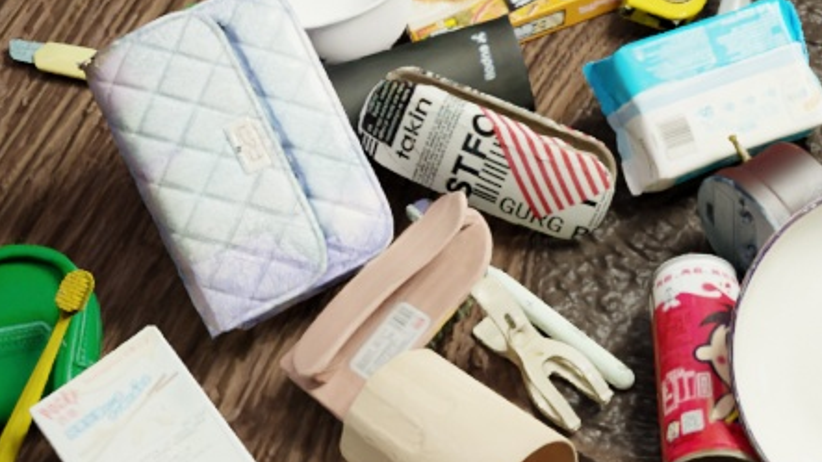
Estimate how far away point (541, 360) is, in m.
0.970
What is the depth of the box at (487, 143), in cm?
106.4
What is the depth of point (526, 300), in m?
1.019
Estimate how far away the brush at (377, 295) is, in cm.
99.3
